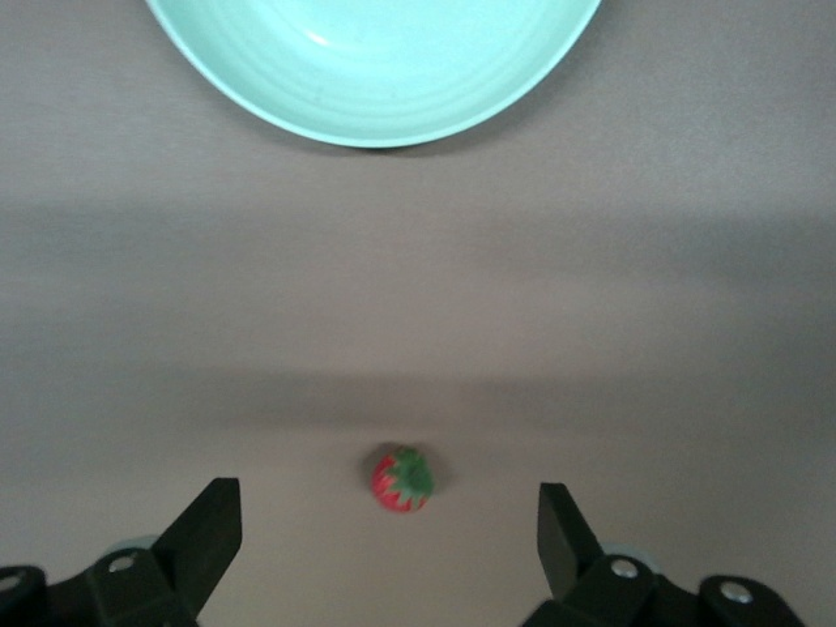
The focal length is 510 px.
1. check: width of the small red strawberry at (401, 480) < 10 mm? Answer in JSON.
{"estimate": false}
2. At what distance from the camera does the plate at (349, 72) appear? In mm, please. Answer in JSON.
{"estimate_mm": 220}
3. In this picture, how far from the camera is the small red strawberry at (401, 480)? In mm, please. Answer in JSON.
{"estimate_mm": 255}
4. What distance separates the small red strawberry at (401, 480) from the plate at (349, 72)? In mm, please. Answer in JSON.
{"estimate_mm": 193}
